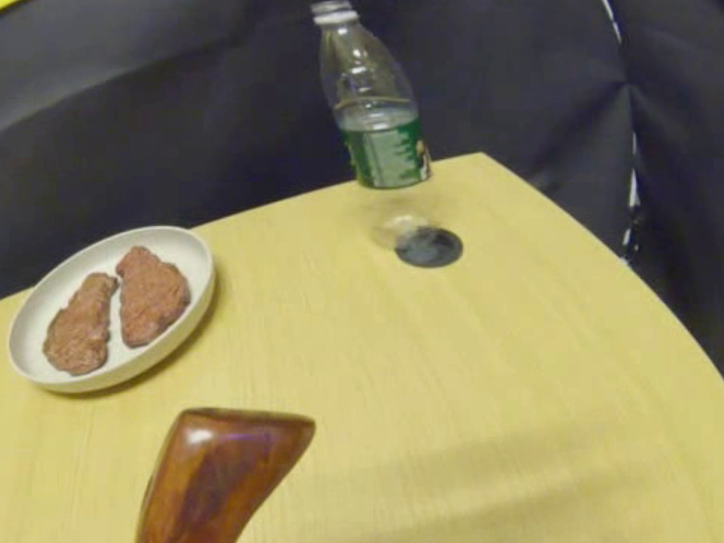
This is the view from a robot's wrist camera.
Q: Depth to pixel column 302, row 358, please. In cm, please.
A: around 30.5 cm
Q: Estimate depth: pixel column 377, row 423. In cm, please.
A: around 25.6 cm
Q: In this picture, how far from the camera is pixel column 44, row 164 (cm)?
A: around 47.5 cm
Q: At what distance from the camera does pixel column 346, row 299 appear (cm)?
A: around 34.7 cm
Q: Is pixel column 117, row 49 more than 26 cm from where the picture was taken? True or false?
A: true
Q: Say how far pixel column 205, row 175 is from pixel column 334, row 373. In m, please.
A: around 0.369 m
